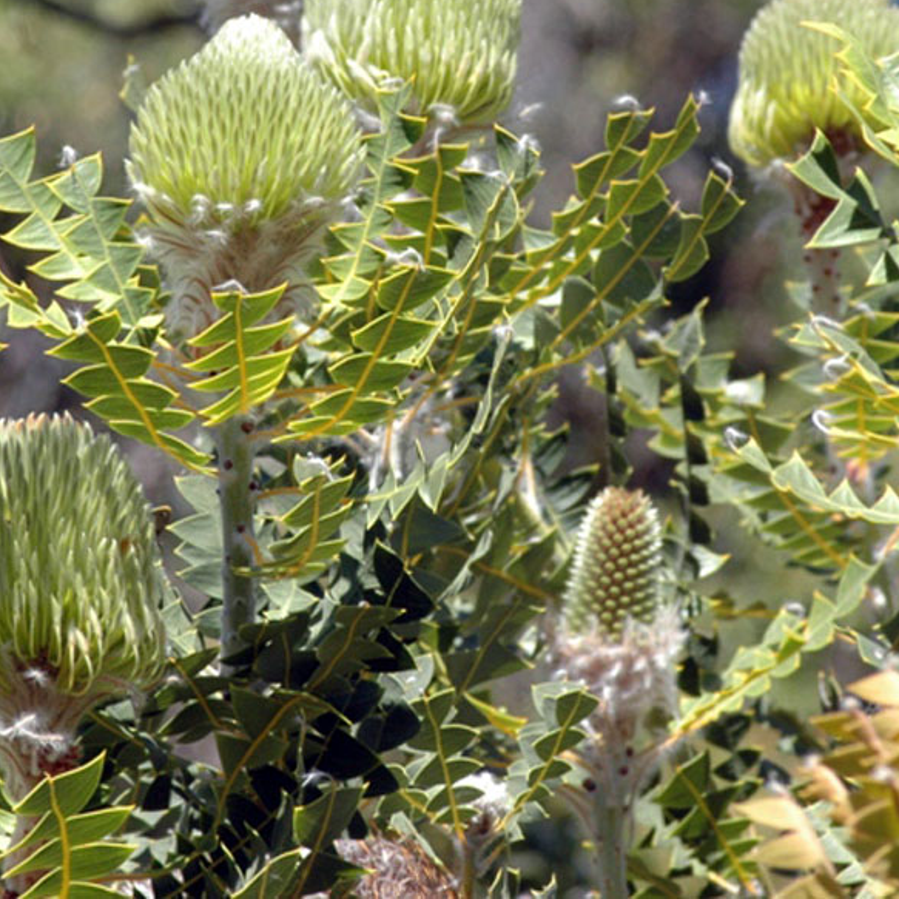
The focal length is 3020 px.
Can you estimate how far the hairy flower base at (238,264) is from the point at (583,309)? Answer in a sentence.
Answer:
I get 16.6 centimetres.
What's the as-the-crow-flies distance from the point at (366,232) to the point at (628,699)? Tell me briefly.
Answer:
Close to 22.2 centimetres.
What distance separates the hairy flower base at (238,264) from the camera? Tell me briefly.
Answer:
Approximately 98.5 centimetres.
